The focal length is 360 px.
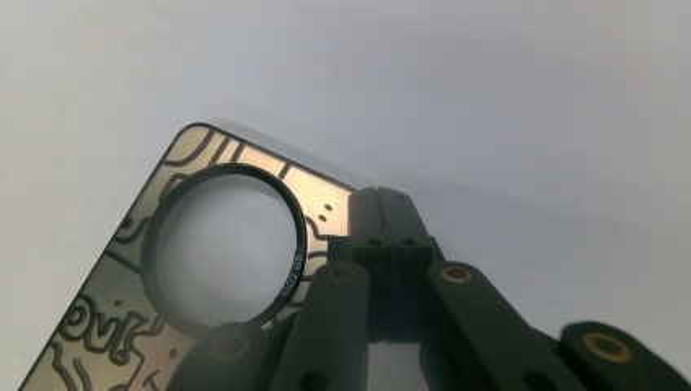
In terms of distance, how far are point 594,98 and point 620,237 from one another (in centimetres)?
4.7

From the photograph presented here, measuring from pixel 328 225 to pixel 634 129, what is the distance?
0.340ft

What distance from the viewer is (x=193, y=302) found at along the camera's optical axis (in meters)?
0.119

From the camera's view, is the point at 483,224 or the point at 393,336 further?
the point at 483,224

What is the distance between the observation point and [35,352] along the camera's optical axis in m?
0.130

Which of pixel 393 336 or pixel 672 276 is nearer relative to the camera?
pixel 393 336

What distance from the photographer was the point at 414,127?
12.7 centimetres

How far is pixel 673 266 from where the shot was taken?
10.3cm

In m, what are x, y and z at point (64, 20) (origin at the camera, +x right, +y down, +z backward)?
(-0.134, -0.083, -0.168)

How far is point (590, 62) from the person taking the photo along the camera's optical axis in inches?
4.77

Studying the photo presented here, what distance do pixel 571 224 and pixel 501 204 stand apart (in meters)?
0.021

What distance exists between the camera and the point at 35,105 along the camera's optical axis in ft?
0.518

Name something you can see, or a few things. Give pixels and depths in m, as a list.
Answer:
- case (100, 326): 0.100 m

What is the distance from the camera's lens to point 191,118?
143 millimetres

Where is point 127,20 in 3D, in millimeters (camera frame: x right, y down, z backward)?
(-100, -80, -161)

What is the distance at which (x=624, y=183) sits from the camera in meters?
0.110

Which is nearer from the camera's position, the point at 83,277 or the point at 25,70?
the point at 83,277

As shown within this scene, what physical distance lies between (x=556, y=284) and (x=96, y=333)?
135mm
